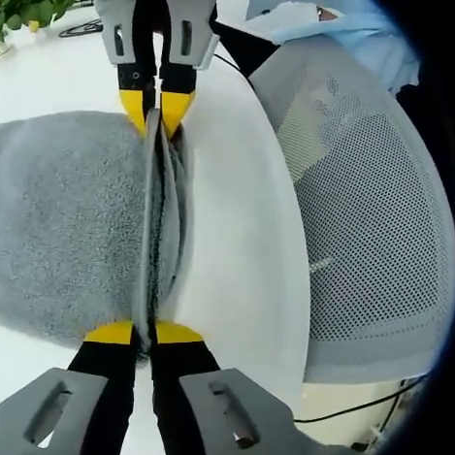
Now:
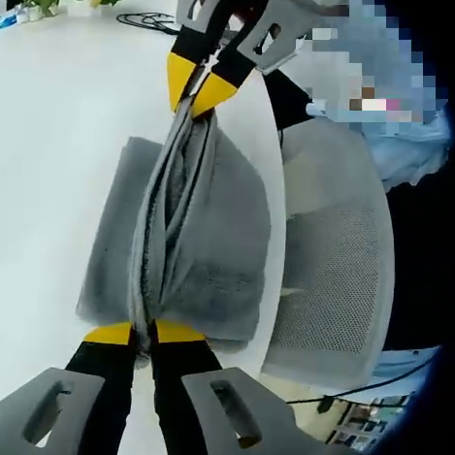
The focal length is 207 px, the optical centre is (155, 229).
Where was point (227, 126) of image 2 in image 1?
hidden
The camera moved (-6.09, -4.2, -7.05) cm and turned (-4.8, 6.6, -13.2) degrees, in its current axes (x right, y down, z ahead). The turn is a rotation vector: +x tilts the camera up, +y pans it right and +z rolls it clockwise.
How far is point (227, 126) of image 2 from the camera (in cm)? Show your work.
Same point in image 1: hidden, so can't triangulate
Depth ≈ 28.5 cm
